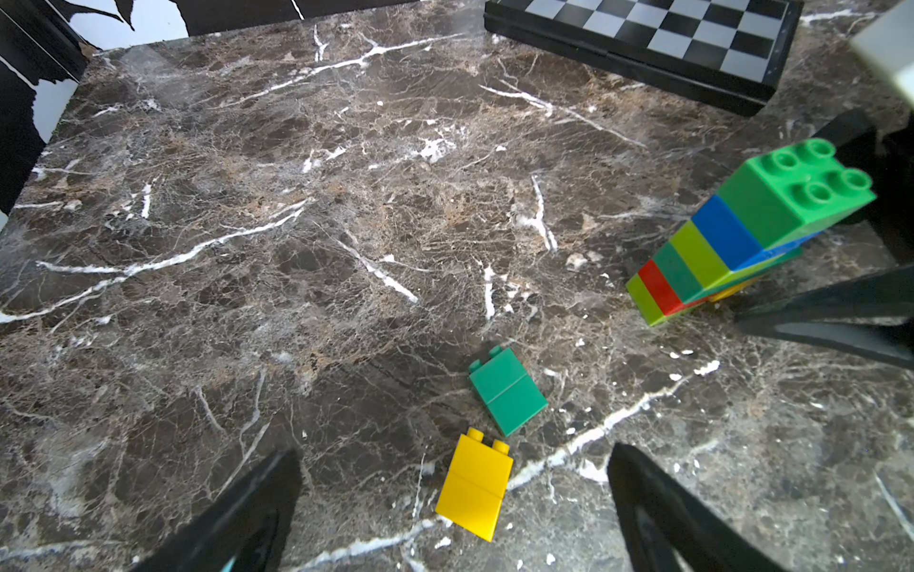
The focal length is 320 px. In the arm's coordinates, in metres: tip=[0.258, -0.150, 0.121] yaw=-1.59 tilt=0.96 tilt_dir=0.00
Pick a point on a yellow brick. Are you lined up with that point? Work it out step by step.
Yellow brick: at (472, 491)
Going straight down, the gripper lands at: (454, 459)
Gap right in the picture ≈ 0.010 m
Gap up in the picture ≈ -0.015 m
Picture right, in the arm's axes = (cos(yaw), sin(yaw)) = (cos(-1.59), sin(-1.59)) = (-0.019, -1.000)
Picture up, in the arm's axes = (-sin(yaw), cos(yaw)) = (1.000, -0.019)
Move = gap right × picture right + gap up × picture up = 0.010 × (-0.019, -1.000) + (-0.015) × (1.000, -0.019) = (-0.015, -0.010) m
Target = tip + move = (0.258, -0.150) + (-0.015, -0.010) = (0.243, -0.160) m
Distance to move = √((-0.015)² + (-0.010)²) = 0.018 m
Lined up (within 0.02 m)? 0.018 < 0.02, so yes
